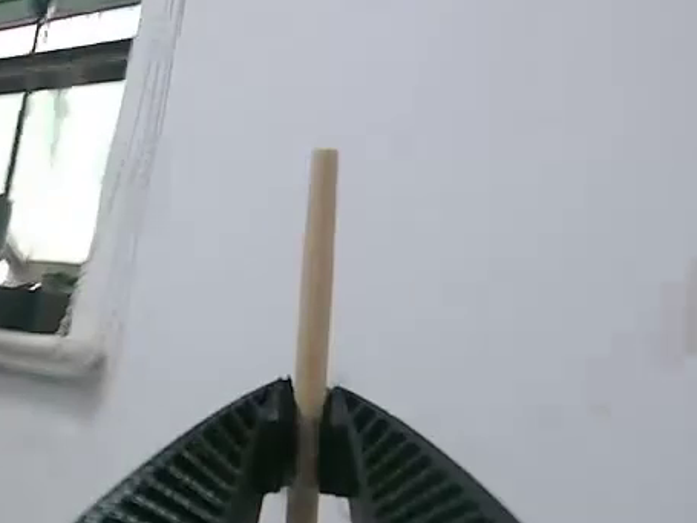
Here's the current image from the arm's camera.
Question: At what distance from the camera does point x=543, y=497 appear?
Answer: 46 cm.

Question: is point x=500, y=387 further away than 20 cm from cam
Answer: Yep.

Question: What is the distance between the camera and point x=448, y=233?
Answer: 52 cm.

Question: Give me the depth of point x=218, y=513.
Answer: 9 cm.

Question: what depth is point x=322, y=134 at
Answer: 59 cm.

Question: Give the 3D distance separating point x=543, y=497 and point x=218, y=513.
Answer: 42 cm.

